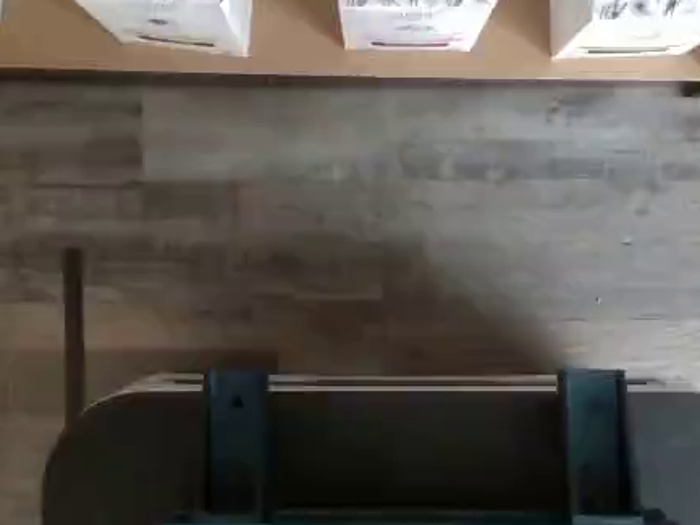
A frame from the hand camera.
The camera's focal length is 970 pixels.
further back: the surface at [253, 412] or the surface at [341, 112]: The surface at [341, 112].
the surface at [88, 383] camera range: 101 cm.
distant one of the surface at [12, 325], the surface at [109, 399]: The surface at [12, 325].
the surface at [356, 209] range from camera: 100 cm.
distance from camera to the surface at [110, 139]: 101 cm.
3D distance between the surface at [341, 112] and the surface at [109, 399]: 44 cm.
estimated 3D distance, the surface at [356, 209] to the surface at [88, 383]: 33 cm.
